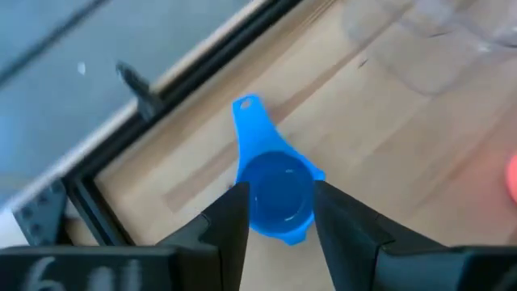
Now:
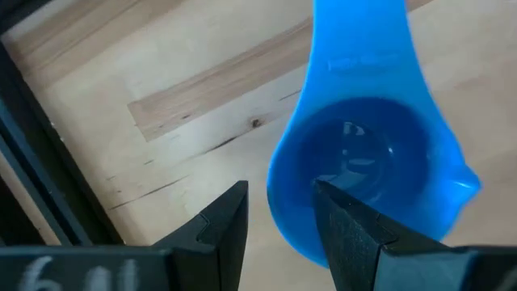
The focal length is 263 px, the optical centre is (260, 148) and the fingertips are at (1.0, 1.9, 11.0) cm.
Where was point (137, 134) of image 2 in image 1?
[168, 211]
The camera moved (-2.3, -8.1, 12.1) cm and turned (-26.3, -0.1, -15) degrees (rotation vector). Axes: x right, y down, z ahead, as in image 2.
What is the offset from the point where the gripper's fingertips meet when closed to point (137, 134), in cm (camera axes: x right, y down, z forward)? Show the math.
In image 1: (168, 211)
Lens distortion: small
With the camera's turn undone = (168, 211) rotated by (26.3, 0.1, 15) degrees = (170, 63)
Disparity in y = 63 - 134 = -71 px
Pixels from centre = 63 - 148 = -85 px
Depth = (focal length · move down - pixels from centre · move ahead) / disparity = (263 · (-8.1) - (-85) · 12.1) / (-71) = (-2130.3 - (-1028.5)) / (-71) = -1101.8 / (-71) = 15.5 cm
Right of the camera = (x - centre x) · depth / focal length = (137 - 260) · 15.5 / 263 = -7.2 cm
Down from the camera = (y - centre y) · depth / focal length = (134 - 148) · 15.5 / 263 = -0.8 cm
From the fingertips = (right, down, depth) - fingertips = (-7.2, -0.8, 15.5) - (1.0, 1.9, 11.0) = (-8.2, -2.7, 4.5) cm
If I closed now, would that point be between the fingertips? no
